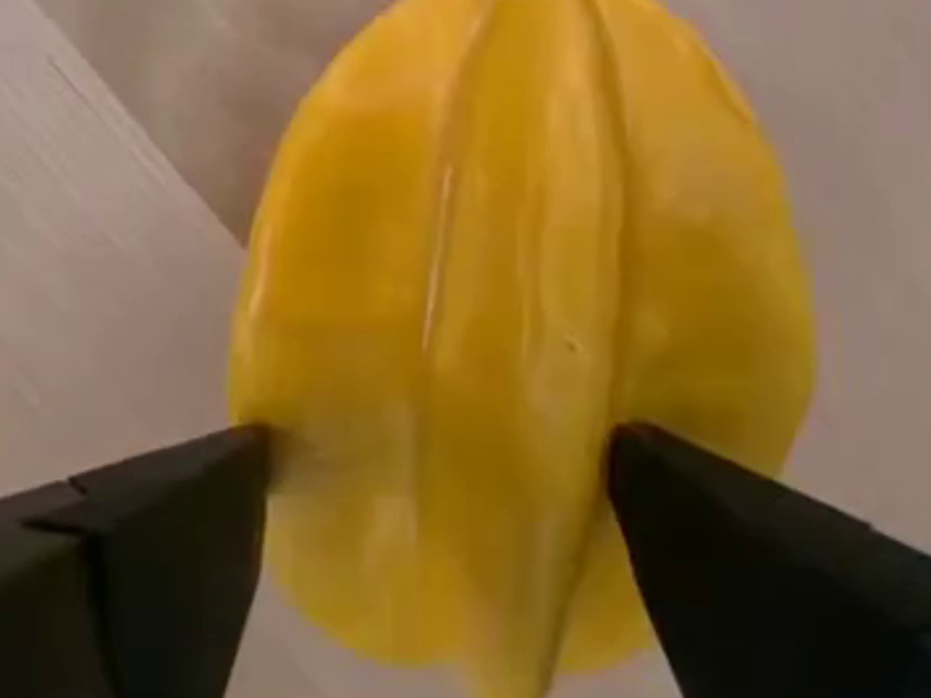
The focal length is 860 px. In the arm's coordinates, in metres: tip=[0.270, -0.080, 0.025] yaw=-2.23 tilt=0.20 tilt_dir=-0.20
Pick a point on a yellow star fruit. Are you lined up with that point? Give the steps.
Yellow star fruit: at (520, 324)
Where the gripper would land: (454, 471)
Offset right in the image ≈ 0.007 m
Offset up in the image ≈ 0.021 m
Image right, in the arm's axes = (cos(yaw), sin(yaw)) = (cos(-2.23), sin(-2.23)) = (-0.612, -0.790)
Image up, in the arm's axes = (-sin(yaw), cos(yaw)) = (0.790, -0.612)
Move = offset right × image right + offset up × image up = 0.007 × (-0.612, -0.790) + 0.021 × (0.790, -0.612) = (0.012, -0.018) m
New position = tip + move = (0.270, -0.080) + (0.012, -0.018) = (0.282, -0.098) m
Distance to move = √(0.012² + (-0.018)²) = 0.022 m
Lined up (within 0.02 m)? 0.022 ≥ 0.02, so no
